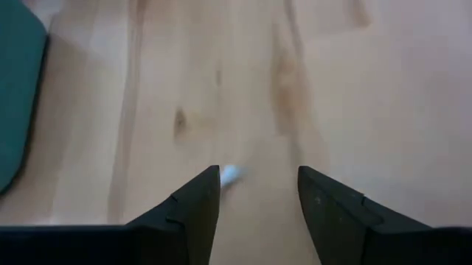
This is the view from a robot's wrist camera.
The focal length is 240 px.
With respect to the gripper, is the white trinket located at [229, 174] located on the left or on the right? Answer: left
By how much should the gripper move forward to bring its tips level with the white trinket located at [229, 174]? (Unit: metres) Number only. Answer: 0.022
